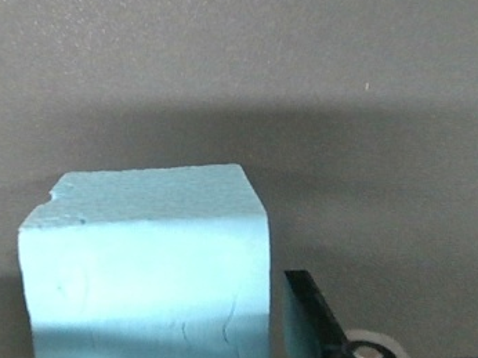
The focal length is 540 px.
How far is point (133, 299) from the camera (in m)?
0.118
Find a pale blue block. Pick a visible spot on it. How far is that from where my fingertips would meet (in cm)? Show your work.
Where the fingertips would meet: at (135, 309), depth: about 16.4 cm
Pale blue block: at (144, 263), depth: about 11.7 cm
Ahead = object depth - fingertip depth = 11.7 - 16.4 = -4.7 cm
Right of the fingertips: about 0.5 cm
Down from the fingertips: about -2.8 cm
Total distance = sqrt(ahead^2 + right^2 + down^2) = sqrt((-4.7)^2 + 0.5^2 + (-2.8)^2) = 5.5 cm
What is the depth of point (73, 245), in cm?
11.6
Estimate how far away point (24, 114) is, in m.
0.168
